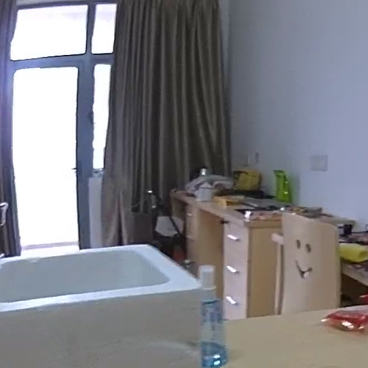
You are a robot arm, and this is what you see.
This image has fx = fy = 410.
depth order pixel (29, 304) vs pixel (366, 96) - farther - Pixel (366, 96)
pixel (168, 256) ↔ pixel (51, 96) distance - 6.3 ft
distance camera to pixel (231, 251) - 6.6 ft
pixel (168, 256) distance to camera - 10.5 ft
